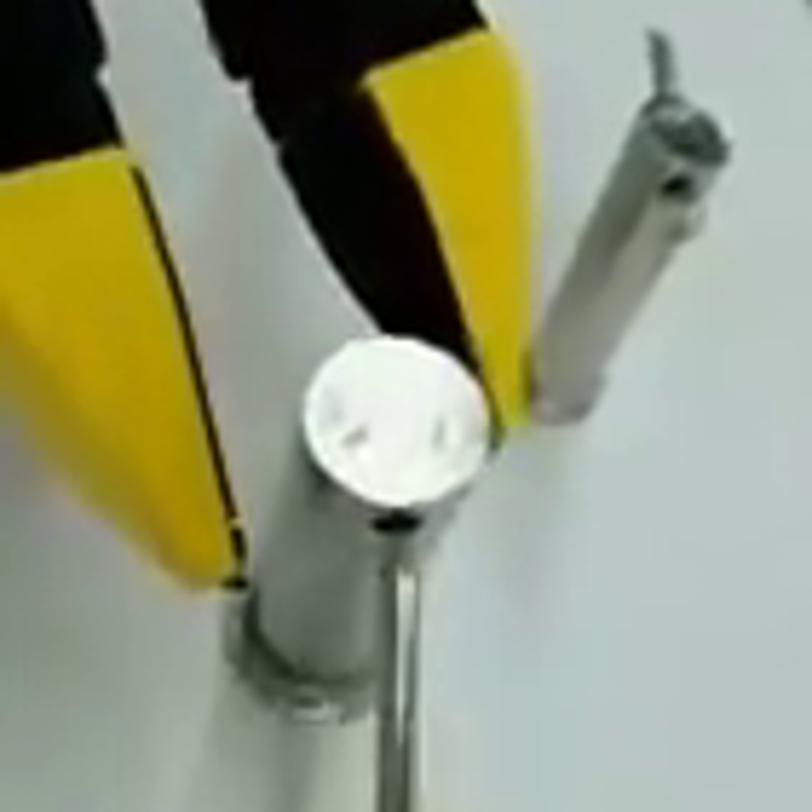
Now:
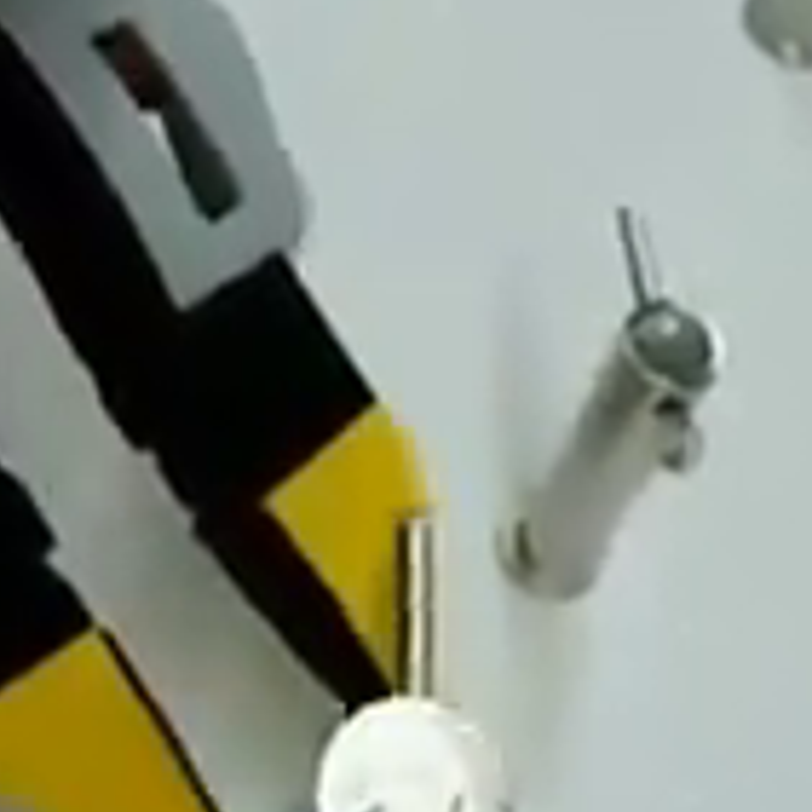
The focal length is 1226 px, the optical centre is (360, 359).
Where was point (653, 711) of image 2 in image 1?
[629, 542]
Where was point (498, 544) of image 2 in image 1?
hidden
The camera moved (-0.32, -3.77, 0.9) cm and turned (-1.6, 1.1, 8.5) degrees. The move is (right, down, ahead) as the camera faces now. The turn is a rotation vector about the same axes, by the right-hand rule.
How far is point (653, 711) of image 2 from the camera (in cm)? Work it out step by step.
Same point in image 1: (629, 542)
Lens distortion: too large to triangulate
Depth ≈ 18.3 cm
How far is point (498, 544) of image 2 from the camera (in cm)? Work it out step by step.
Same point in image 1: hidden, so can't triangulate
Depth ≈ 19.7 cm
